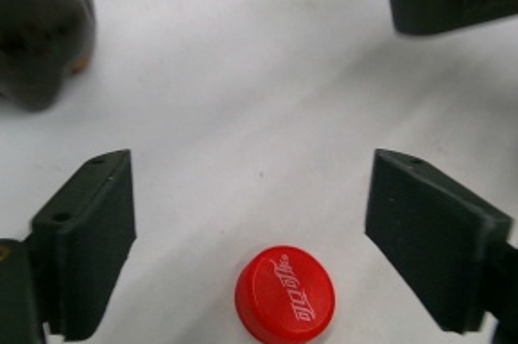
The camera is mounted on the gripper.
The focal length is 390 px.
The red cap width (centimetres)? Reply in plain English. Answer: About 3.0 cm across.
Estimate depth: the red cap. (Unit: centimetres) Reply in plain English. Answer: Depth: 11.9 cm.
